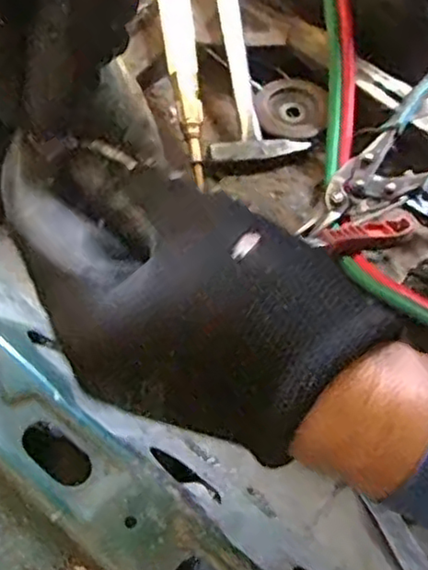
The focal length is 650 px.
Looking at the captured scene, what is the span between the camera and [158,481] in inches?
12.35

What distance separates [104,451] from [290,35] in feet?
1.804

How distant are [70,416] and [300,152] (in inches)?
18.63

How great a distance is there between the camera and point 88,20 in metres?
0.234

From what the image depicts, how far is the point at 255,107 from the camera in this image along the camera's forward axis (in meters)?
0.731

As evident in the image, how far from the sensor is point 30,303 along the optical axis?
432 millimetres

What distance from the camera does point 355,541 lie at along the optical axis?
39.5 cm

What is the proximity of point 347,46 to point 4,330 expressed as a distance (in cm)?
51.1

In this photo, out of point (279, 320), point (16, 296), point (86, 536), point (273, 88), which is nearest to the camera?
point (279, 320)

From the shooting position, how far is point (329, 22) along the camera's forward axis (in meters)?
0.710

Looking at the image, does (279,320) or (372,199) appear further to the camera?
(372,199)

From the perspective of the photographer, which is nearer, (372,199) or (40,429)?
(40,429)

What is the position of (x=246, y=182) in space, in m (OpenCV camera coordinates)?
(0.035, -0.109, 0.703)

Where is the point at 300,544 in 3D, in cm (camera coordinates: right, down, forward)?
(5.1, 15.3, 37.6)

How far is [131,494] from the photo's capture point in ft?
1.021

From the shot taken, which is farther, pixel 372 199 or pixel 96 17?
pixel 372 199

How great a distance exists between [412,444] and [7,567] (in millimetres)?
216

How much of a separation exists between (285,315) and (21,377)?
0.171 m

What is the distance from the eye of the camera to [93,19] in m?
0.234

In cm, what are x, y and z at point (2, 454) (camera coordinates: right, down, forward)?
(-10.3, 8.3, 31.8)

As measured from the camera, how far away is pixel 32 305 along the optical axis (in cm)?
43.0

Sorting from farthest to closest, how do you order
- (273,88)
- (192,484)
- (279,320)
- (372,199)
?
(273,88) → (372,199) → (192,484) → (279,320)

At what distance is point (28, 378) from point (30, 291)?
0.133 m
